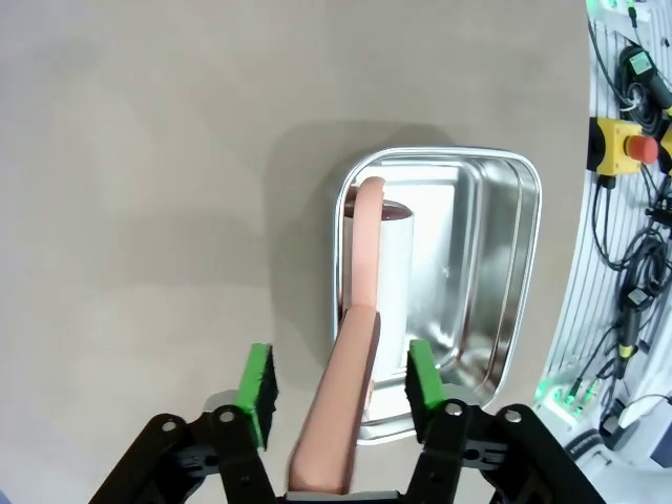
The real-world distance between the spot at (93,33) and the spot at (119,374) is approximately 8.6 inches.
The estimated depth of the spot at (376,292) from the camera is 7.2 inches.
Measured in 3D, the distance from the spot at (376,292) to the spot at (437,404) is 3.3 inches.
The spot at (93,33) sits 6.2 inches from the camera.
